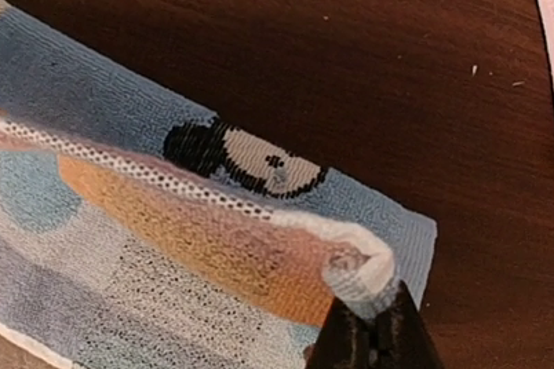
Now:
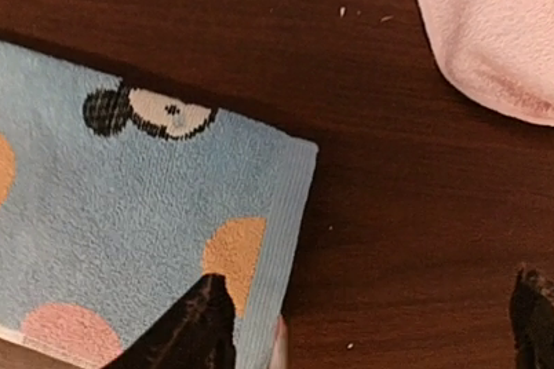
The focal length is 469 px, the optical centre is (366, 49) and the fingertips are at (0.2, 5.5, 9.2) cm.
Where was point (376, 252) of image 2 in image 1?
[468, 334]
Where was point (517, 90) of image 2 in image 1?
out of view
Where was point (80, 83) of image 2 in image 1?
[165, 110]
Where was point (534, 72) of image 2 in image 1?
out of view
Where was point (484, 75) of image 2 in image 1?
out of view
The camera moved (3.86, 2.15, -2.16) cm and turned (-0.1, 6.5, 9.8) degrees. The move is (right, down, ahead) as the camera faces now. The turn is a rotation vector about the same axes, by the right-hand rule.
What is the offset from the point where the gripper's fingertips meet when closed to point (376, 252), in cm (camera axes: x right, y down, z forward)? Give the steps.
Match in image 1: (468, 334)
Lens distortion: too large to triangulate
Depth by eye ≈ 19.6 cm
Right of the camera ≈ 0.5 cm
Down from the camera ≈ 9.1 cm
Offset = (right, down, depth) - fingertips = (0.5, 9.1, 19.6) - (0.2, 5.5, 9.2) = (0.3, 3.6, 10.4) cm
Between the fingers? no
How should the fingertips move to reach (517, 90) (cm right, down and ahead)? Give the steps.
Match in image 1: out of view, so can't triangulate
Depth by eye ≈ 22.9 cm
Right of the camera ≈ 7.7 cm
Down from the camera ≈ 2.1 cm
Offset = (right, down, depth) - fingertips = (7.7, 2.1, 22.9) - (0.2, 5.5, 9.2) = (7.5, -3.4, 13.7) cm
Between the fingers? no
